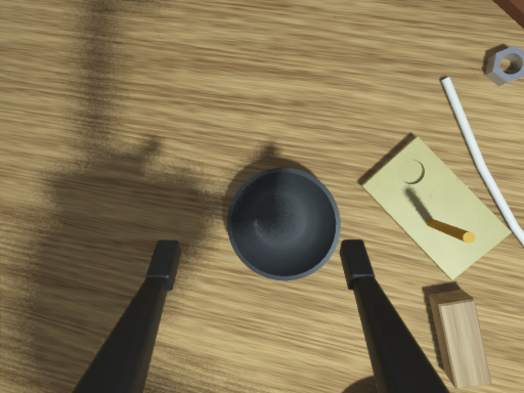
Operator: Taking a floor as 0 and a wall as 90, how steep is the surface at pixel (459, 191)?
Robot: 0°.
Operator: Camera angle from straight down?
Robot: 9°.
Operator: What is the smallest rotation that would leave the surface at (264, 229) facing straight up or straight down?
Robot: 1°.
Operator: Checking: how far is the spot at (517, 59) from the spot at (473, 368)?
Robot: 19.4 centimeters.
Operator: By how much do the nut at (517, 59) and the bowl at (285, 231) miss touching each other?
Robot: 12.3 centimeters.
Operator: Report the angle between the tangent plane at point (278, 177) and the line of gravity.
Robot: 34°.
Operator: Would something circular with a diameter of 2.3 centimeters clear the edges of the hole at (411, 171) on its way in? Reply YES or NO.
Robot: NO.
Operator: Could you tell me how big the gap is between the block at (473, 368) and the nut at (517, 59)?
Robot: 13.4 centimeters.
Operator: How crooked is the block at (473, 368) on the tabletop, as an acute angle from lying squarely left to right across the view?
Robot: 78°.
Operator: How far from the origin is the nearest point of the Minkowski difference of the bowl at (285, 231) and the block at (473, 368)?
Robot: 7.2 centimeters.
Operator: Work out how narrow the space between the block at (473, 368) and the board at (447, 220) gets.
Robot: 1.0 centimeters.
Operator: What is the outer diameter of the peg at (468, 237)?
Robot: 0.6 centimeters.
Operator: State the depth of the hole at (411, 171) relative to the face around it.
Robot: 0.3 centimeters.
